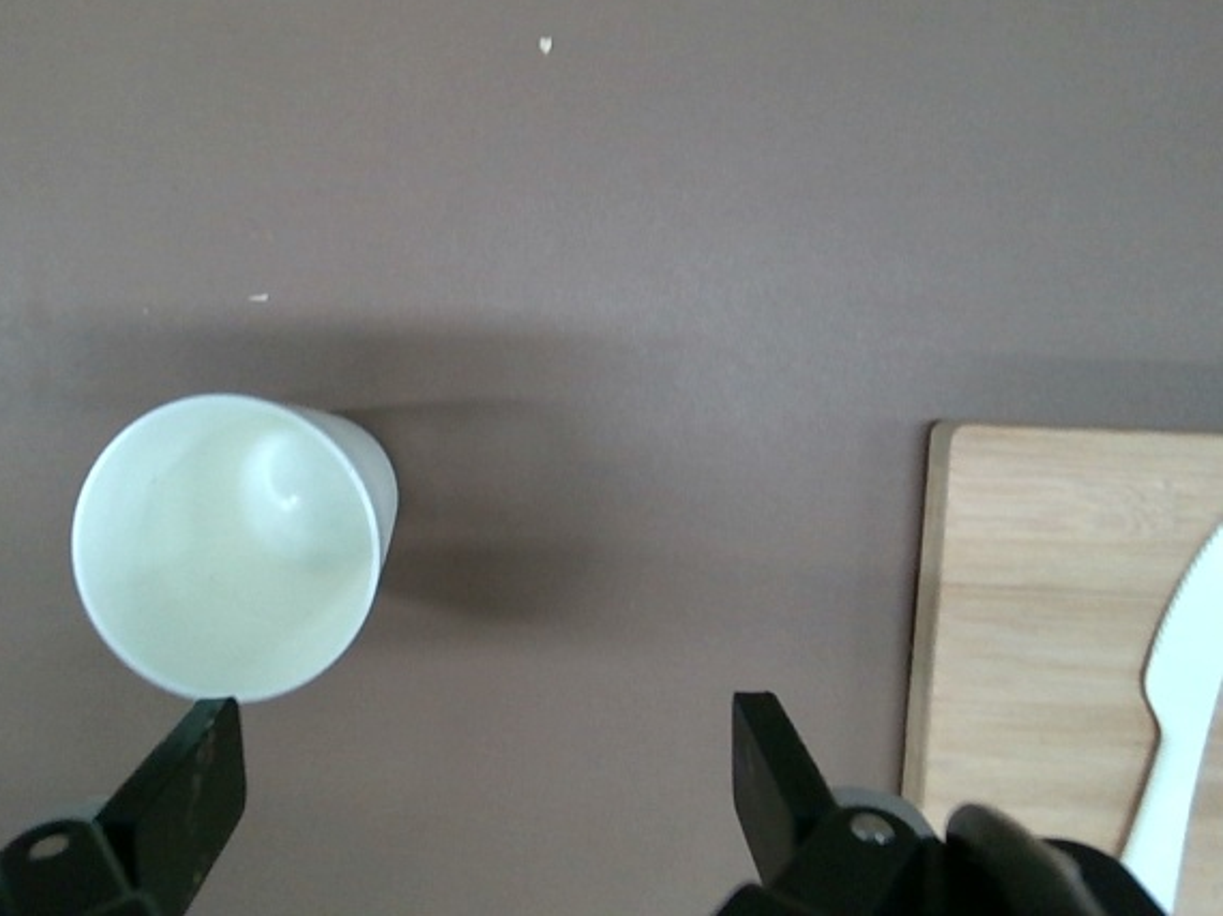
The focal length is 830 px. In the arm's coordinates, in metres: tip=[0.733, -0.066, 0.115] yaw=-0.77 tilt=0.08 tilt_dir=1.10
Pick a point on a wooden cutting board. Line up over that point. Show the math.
Wooden cutting board: pixel (1063, 535)
Going straight down, the gripper lands at: (515, 567)
Gap right in the image ≈ 0.176 m
Gap up in the image ≈ 0.011 m
Image right, in the arm's axes = (cos(yaw), sin(yaw)) = (cos(-0.77), sin(-0.77)) = (0.718, -0.696)
Image up, in the arm's axes = (-sin(yaw), cos(yaw)) = (0.696, 0.718)
Move = gap right × image right + gap up × image up = 0.176 × (0.718, -0.696) + 0.011 × (0.696, 0.718) = (0.134, -0.115) m
Goal = tip + move = (0.733, -0.066) + (0.134, -0.115) = (0.867, -0.181) m
Length of the move = √(0.134² + (-0.115)²) = 0.177 m
Already lined up (within 0.02 m)? 0.177 ≥ 0.02, so no
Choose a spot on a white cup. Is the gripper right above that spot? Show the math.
White cup: pixel (232, 518)
Going straight down, the gripper lands at: (515, 567)
Gap right in the image ≈ -0.091 m
Gap up in the image ≈ 0.020 m
Image right, in the arm's axes = (cos(yaw), sin(yaw)) = (cos(-0.77), sin(-0.77)) = (0.718, -0.696)
Image up, in the arm's axes = (-sin(yaw), cos(yaw)) = (0.696, 0.718)
Move = gap right × image right + gap up × image up = -0.091 × (0.718, -0.696) + 0.020 × (0.696, 0.718) = (-0.051, 0.078) m
Goal = tip + move = (0.733, -0.066) + (-0.051, 0.078) = (0.682, 0.012) m
Length of the move = √((-0.051)² + 0.078²) = 0.093 m
Lined up (within 0.02 m)? 0.093 ≥ 0.02, so no
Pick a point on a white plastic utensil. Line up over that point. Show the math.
White plastic utensil: pixel (1183, 678)
Going straight down, the gripper lands at: (515, 567)
Gap right in the image ≈ 0.213 m
Gap up in the image ≈ -0.036 m
Image right, in the arm's axes = (cos(yaw), sin(yaw)) = (cos(-0.77), sin(-0.77)) = (0.718, -0.696)
Image up, in the arm's axes = (-sin(yaw), cos(yaw)) = (0.696, 0.718)
Move = gap right × image right + gap up × image up = 0.213 × (0.718, -0.696) + (-0.036) × (0.696, 0.718) = (0.128, -0.174) m
Goal = tip + move = (0.733, -0.066) + (0.128, -0.174) = (0.861, -0.240) m
Length of the move = √(0.128² + (-0.174)²) = 0.216 m
Already lined up (within 0.02 m)? 0.216 ≥ 0.02, so no
